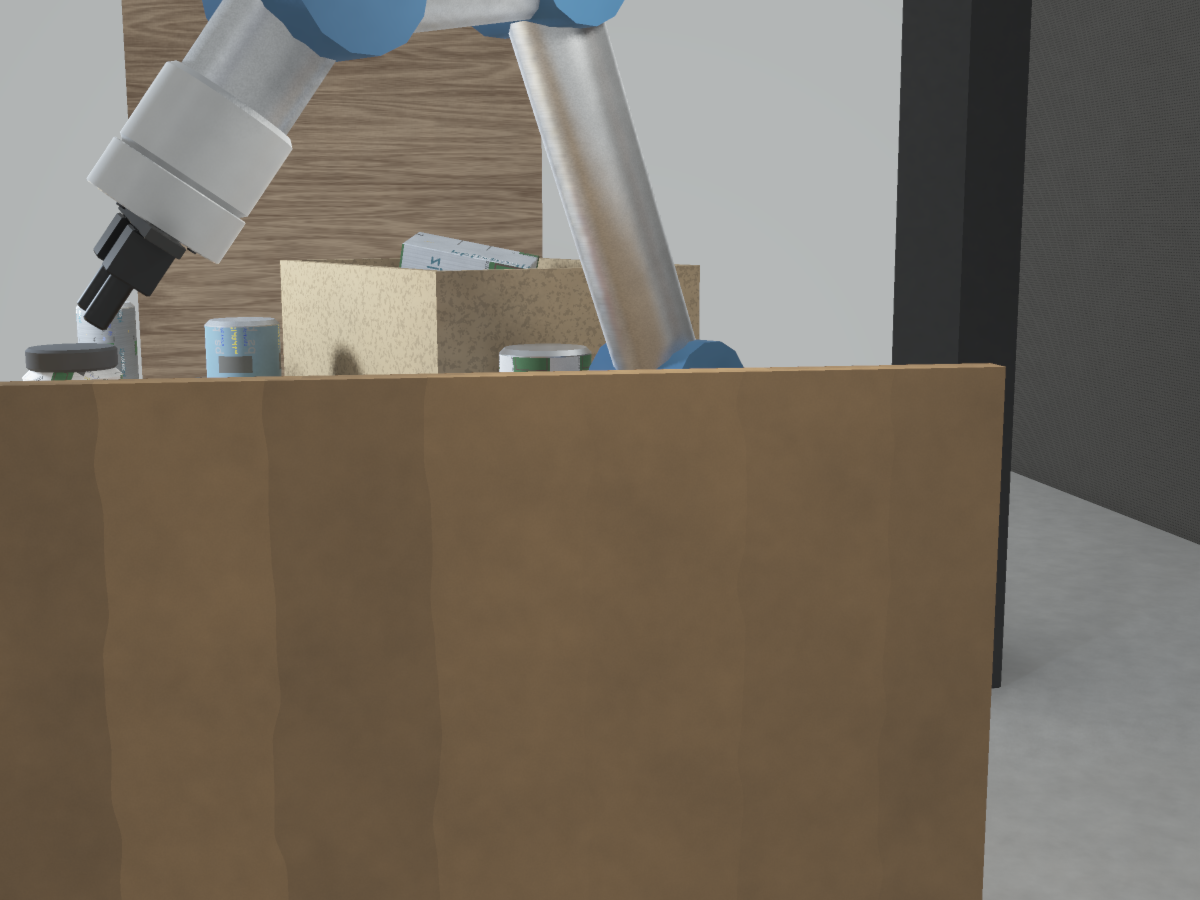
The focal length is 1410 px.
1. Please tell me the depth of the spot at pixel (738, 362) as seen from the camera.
0.976 meters
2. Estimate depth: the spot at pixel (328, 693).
0.747 meters
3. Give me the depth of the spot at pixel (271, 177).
0.689 meters
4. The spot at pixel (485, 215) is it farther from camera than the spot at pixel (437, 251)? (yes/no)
yes
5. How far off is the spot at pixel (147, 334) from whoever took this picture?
2.710 meters
